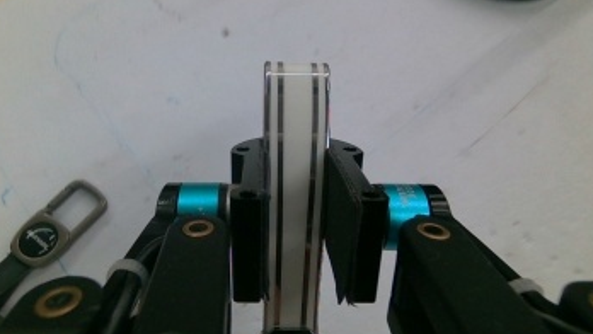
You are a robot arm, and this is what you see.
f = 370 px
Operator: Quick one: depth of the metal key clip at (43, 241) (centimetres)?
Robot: about 16.1 centimetres
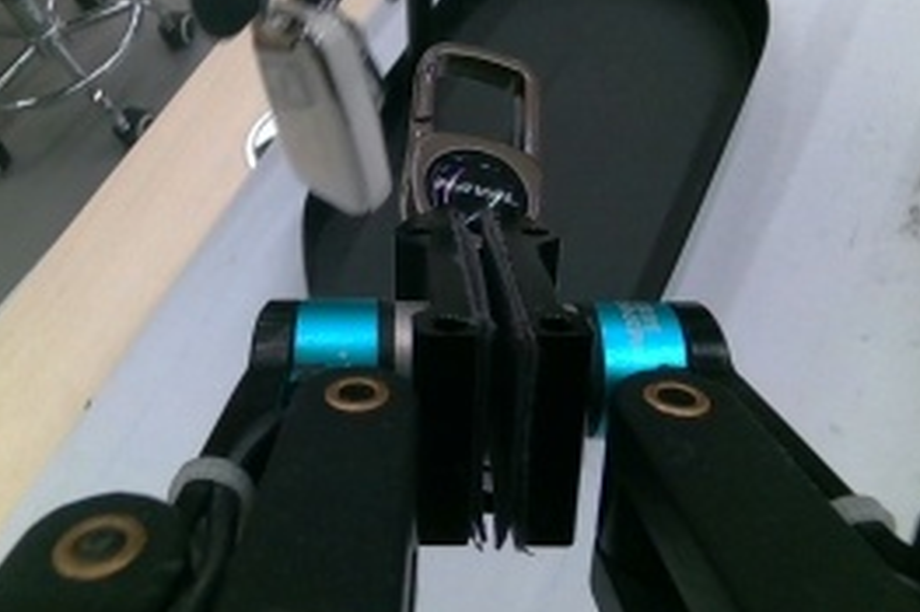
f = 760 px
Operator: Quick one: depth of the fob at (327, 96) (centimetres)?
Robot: about 20.5 centimetres
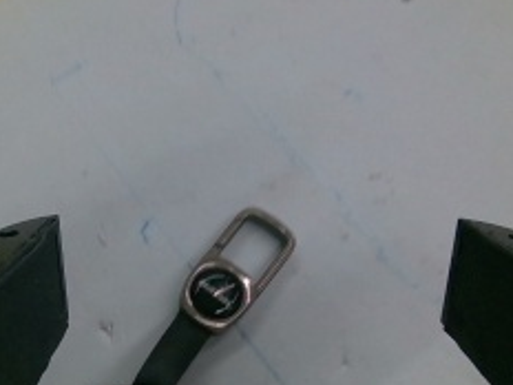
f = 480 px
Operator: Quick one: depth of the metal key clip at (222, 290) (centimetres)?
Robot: about 14.5 centimetres
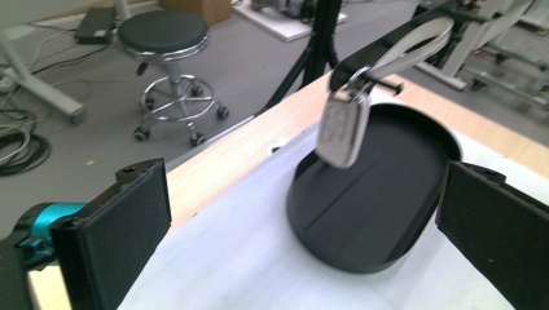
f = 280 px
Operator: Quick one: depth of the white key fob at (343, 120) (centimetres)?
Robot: about 22.5 centimetres
